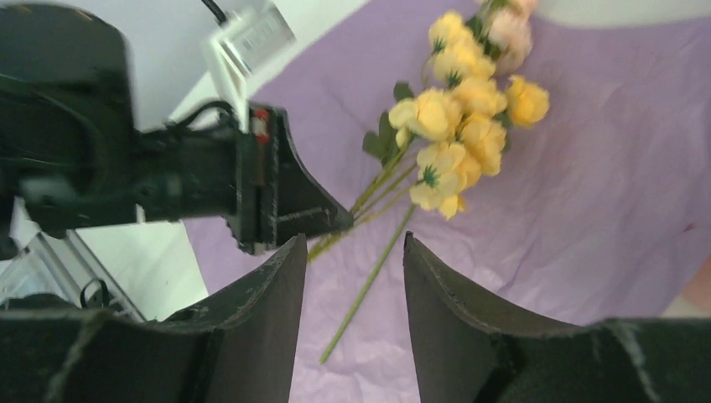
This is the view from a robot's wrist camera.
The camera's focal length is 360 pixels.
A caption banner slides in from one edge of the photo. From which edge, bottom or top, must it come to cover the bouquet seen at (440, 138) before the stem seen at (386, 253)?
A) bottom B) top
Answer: B
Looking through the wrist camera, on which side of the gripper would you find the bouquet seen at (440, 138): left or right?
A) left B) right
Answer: B
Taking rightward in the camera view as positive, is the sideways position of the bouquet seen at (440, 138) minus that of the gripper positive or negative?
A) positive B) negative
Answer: A
